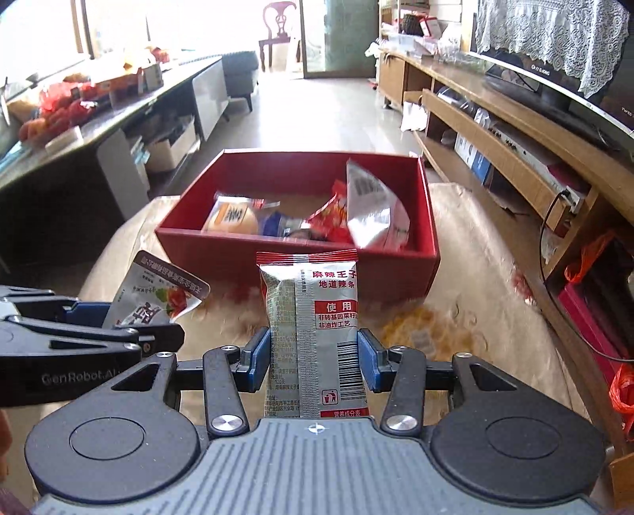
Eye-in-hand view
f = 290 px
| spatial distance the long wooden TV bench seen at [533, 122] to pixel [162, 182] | 0.962 meters. |
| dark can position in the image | No dark can visible. |
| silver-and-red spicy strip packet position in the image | [312, 329] |
